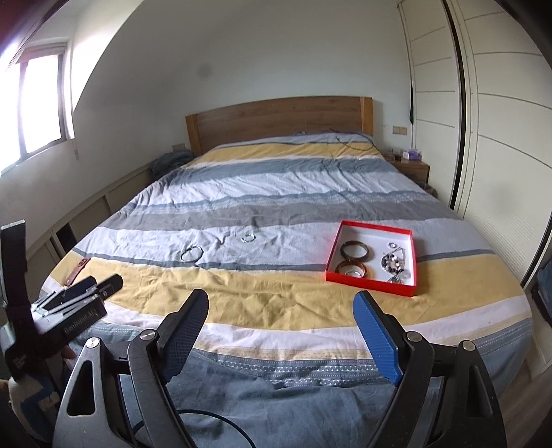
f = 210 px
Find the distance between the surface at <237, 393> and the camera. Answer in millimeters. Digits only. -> 256
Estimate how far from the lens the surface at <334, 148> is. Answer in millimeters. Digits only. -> 1533
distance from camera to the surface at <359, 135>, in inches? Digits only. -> 63.8
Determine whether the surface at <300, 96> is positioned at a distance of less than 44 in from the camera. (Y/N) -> N
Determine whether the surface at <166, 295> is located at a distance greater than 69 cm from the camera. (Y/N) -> N
